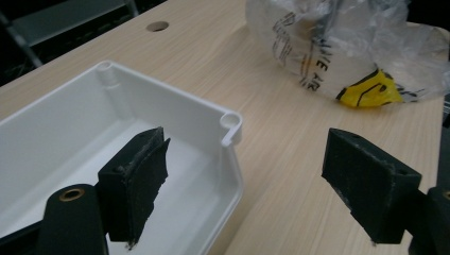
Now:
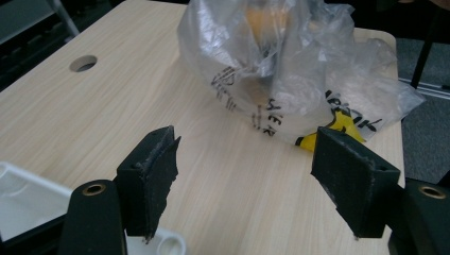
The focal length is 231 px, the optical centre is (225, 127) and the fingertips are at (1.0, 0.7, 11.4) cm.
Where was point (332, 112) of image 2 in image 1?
[375, 65]
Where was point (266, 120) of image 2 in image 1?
[314, 66]
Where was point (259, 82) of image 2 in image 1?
[315, 22]
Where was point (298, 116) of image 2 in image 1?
[345, 57]
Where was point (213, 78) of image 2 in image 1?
[276, 22]
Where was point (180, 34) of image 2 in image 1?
out of view
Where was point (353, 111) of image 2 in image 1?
[396, 83]
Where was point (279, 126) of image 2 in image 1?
[325, 73]
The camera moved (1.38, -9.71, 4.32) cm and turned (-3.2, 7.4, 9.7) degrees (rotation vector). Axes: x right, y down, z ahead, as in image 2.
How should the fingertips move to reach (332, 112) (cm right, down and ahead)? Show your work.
Same point in image 1: (375, 65)
Lens distortion: small
Without the rotation = (375, 65) rotated by (3.2, -7.4, -9.7) degrees = (325, 35)
Shift in y = 35 - 112 = -77 px
Pixels from centre = 35 - 127 = -92 px
Depth = (focal length * move down - pixels from centre * move ahead) / shift = (231 * (-9.71) - (-92) * 4.32) / (-77) = (-2243.01 - (-397.44)) / (-77) = -1845.57 / (-77) = 24.0 cm
Right of the camera = (x - centre x) * depth / focal length = (332 - 225) * 24.0 / 231 = 11.1 cm
Down from the camera = (y - centre y) * depth / focal length = (112 - 127) * 24.0 / 231 = -1.6 cm
Offset = (right, down, depth) - fingertips = (11.1, -1.6, 24.0) - (1.0, 0.7, 11.4) = (10.1, -2.3, 12.6) cm
Is that point where the fingertips would close? no
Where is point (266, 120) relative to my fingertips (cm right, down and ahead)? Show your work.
Same point in image 1: (314, 66)
Lens distortion: small
Without the rotation = (314, 66) rotated by (3.2, -7.4, -9.7) degrees = (270, 43)
Shift in y = 43 - 120 = -77 px
Pixels from centre = 43 - 127 = -84 px
Depth = (focal length * move down - pixels from centre * move ahead) / shift = (231 * (-9.71) - (-84) * 4.32) / (-77) = (-2243.01 - (-362.88)) / (-77) = -1880.13 / (-77) = 24.4 cm
Right of the camera = (x - centre x) * depth / focal length = (266 - 225) * 24.4 / 231 = 4.3 cm
Down from the camera = (y - centre y) * depth / focal length = (120 - 127) * 24.4 / 231 = -0.7 cm
Offset = (right, down, depth) - fingertips = (4.3, -0.7, 24.4) - (1.0, 0.7, 11.4) = (3.3, -1.4, 13.0) cm
Is that point where the fingertips would close? no
